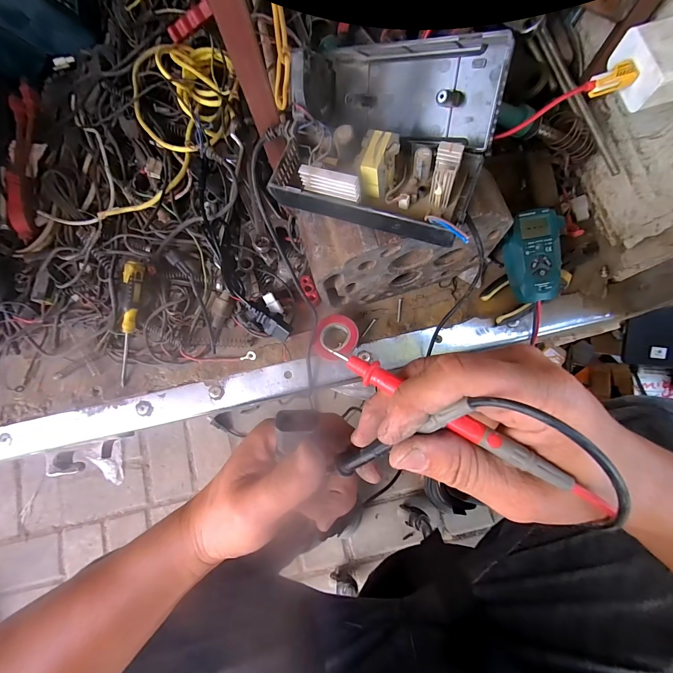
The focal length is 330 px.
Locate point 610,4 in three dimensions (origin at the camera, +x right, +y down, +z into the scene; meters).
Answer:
(0.239, -0.289, 0.284)

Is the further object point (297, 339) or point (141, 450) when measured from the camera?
point (141, 450)

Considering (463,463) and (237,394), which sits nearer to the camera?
(463,463)

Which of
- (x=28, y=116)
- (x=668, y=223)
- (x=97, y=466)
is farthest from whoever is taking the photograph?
(x=97, y=466)

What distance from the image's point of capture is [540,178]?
1.332 feet

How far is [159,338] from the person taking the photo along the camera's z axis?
44.5 centimetres

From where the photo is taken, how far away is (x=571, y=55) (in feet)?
1.20

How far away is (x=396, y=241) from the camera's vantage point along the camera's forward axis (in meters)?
0.29

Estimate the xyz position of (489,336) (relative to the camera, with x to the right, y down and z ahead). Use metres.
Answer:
(0.199, 0.000, 0.425)

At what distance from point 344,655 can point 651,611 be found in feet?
0.80

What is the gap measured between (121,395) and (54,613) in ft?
0.99

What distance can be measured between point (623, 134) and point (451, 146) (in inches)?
10.64

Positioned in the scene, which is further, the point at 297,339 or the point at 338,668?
the point at 297,339

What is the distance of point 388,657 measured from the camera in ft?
0.99

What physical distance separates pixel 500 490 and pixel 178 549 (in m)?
0.18

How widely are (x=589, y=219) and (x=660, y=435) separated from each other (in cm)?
31.0

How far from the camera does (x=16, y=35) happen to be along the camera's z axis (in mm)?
464

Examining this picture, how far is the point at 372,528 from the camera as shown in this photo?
665 millimetres

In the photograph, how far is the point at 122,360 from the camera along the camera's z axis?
44.7 cm

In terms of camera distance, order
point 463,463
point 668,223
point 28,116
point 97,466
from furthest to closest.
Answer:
1. point 97,466
2. point 28,116
3. point 668,223
4. point 463,463

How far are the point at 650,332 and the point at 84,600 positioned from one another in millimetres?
699

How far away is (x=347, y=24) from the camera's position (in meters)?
0.41

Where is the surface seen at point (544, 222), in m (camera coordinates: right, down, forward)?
(0.240, -0.132, 0.378)
